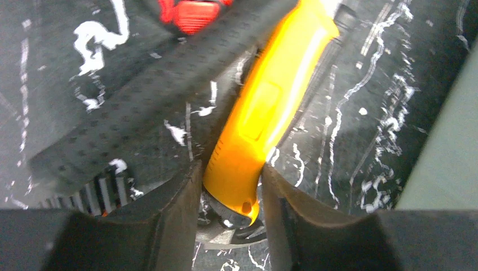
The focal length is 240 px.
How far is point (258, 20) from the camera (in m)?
0.095
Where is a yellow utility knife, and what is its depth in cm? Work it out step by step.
Location: (271, 96)
Endpoints: (240, 93), (292, 119)
Span in the image = √((292 - 240)² + (119 - 93)²) = 58 px
Real span ≈ 3.0 cm
Depth = focal length · real span / span in the image = 240 · 3.0 / 58 = 12.4 cm
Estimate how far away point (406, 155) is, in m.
0.199
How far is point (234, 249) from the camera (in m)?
0.196
